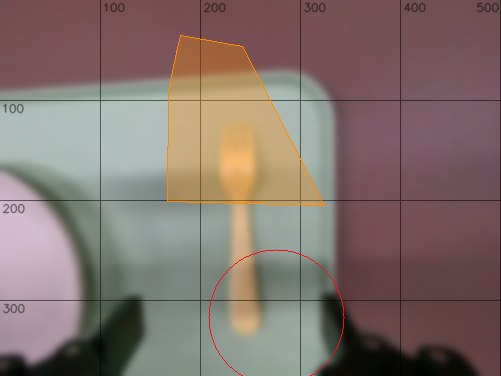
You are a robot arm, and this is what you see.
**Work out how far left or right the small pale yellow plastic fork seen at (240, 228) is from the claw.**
0.003 meters right

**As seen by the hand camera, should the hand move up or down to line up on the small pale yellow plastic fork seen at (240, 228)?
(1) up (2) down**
1

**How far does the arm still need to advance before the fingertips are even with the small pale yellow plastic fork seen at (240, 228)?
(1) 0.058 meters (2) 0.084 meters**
1

